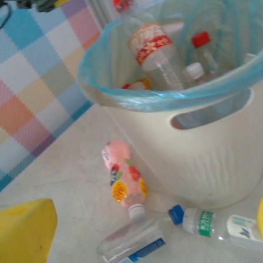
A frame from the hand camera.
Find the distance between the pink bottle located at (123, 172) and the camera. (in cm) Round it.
approximately 47 cm
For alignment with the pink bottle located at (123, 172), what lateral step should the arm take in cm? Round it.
6 cm to the left
